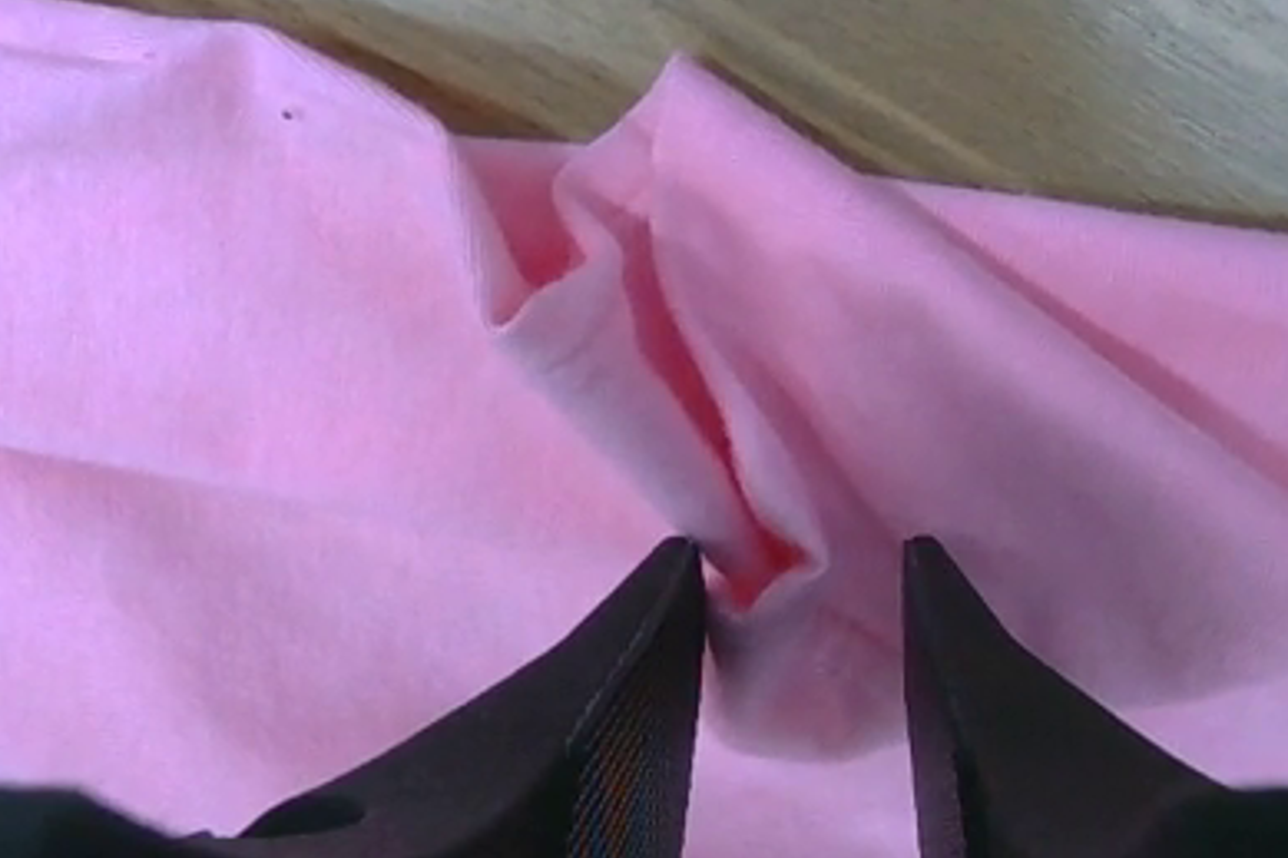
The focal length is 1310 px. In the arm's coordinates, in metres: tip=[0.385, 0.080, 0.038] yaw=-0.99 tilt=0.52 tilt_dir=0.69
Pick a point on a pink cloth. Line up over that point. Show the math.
Pink cloth: at (230, 405)
Going straight down, the gripper lands at: (802, 551)
Error right in the image ≈ -0.069 m
Error up in the image ≈ 0.017 m
Image right, in the arm's axes = (cos(yaw), sin(yaw)) = (cos(-0.99), sin(-0.99)) = (0.549, -0.836)
Image up, in the arm's axes = (-sin(yaw), cos(yaw)) = (0.836, 0.549)
Move = error right · image right + error up · image up = -0.069 · (0.549, -0.836) + 0.017 · (0.836, 0.549) = (-0.024, 0.067) m
Target = tip + move = (0.385, 0.080) + (-0.024, 0.067) = (0.361, 0.147) m
Distance to move = √((-0.024)² + 0.067²) = 0.071 m
Lined up already (within 0.02 m)? 0.071 ≥ 0.02, so no
